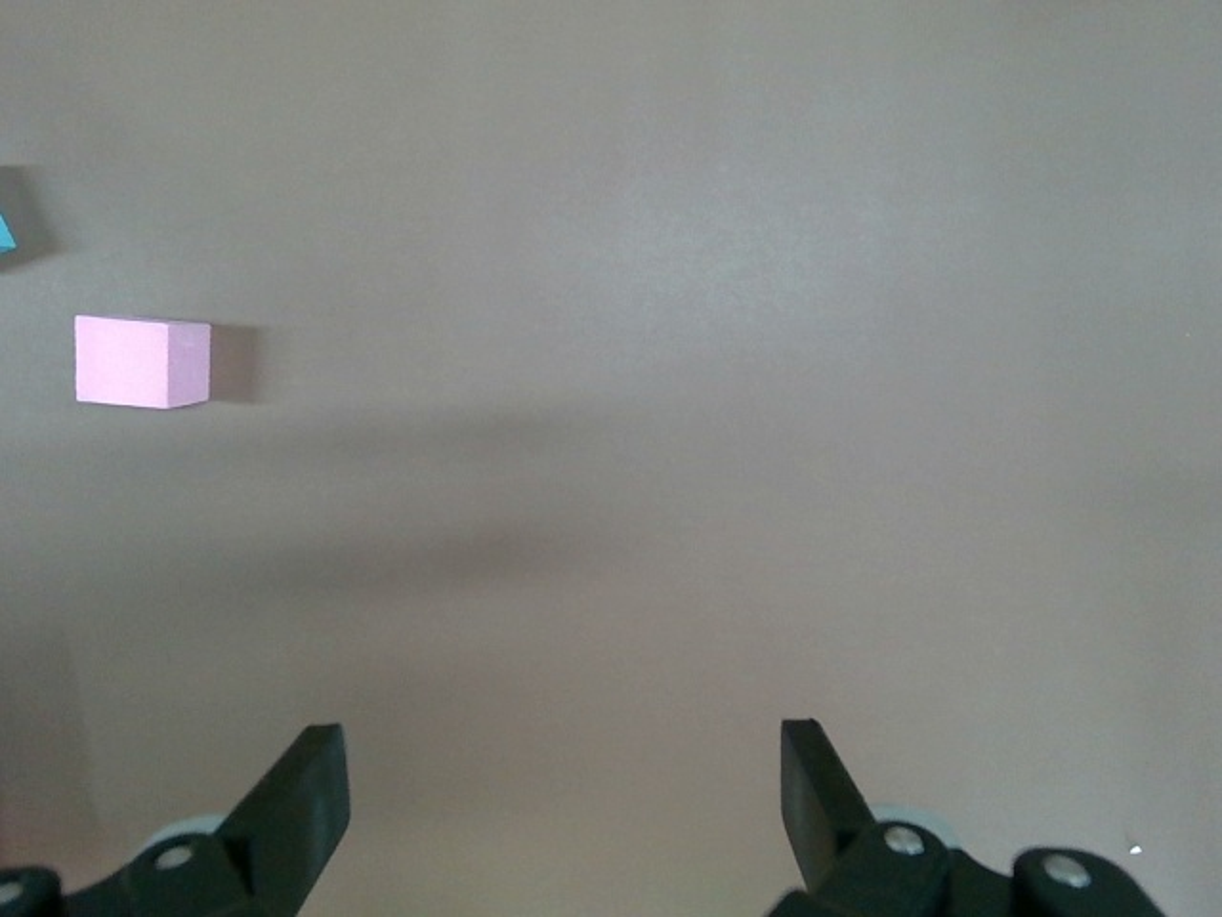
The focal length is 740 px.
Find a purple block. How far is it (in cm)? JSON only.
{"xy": [134, 362], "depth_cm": 49.6}
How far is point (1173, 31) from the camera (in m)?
0.534
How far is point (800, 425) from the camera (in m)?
0.579
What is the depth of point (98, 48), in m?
0.520
